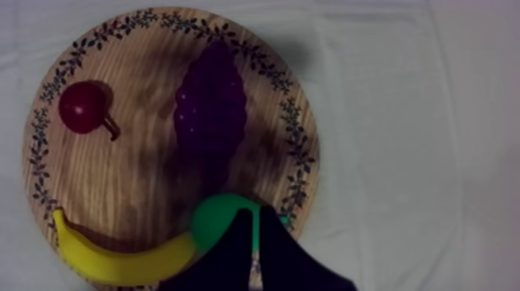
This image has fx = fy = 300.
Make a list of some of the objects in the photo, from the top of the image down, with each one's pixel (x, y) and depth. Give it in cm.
- red toy cherry: [83, 107]; 22.1 cm
- purple toy grapes: [210, 117]; 24.2 cm
- round wooden board: [132, 193]; 26.8 cm
- green toy fruit: [215, 214]; 24.3 cm
- yellow toy banana: [99, 265]; 22.5 cm

